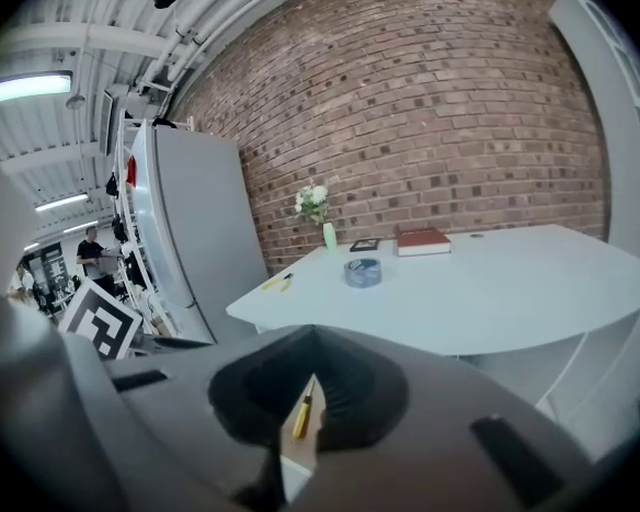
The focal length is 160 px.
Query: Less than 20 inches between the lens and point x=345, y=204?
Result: No
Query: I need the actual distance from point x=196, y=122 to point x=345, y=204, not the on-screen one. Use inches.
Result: 56.5 inches
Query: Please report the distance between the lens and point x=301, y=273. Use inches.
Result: 21.8 inches
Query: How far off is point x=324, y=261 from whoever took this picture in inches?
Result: 24.6 inches
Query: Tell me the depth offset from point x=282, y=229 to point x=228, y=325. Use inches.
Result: -8.2 inches
